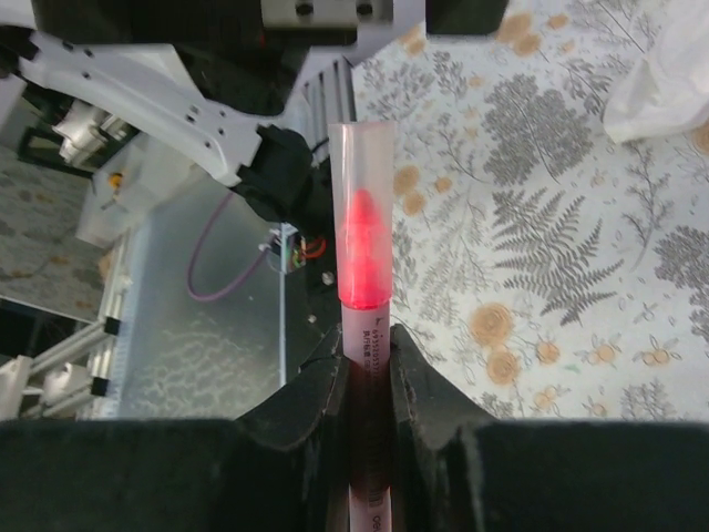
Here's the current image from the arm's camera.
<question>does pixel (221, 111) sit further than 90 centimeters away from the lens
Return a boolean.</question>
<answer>false</answer>
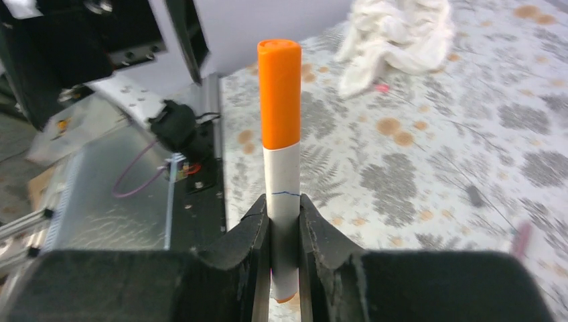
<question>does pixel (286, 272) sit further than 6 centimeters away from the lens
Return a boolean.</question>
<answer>true</answer>
